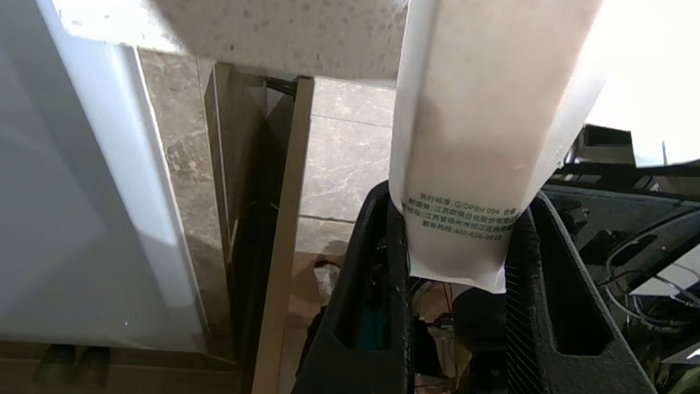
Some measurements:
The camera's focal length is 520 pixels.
Estimate, in the real 3D scene, the distance from the surface at (152, 119) to the surface at (393, 24).
A: 25.2 in
B: 14.7 in
B
Estimate, in the real 3D scene, the distance from the surface at (0, 284) to the surface at (220, 240).
A: 8.5 in
B: 14.2 in
C: 23.9 in
B
Estimate, in the real 3D scene, the distance from the surface at (200, 376) to the surface at (483, 105).
A: 42.0 in
B: 21.3 in
A
How far into the scene is the surface at (200, 376), counting from the camera?
A: 41.0 in
B: 84.8 in
A
Along the viewing direction, how far away is the surface at (393, 24)?
A: 8.5 in
B: 5.8 in
A
depth of the surface at (296, 126)
A: 63.8 in
B: 40.2 in
B
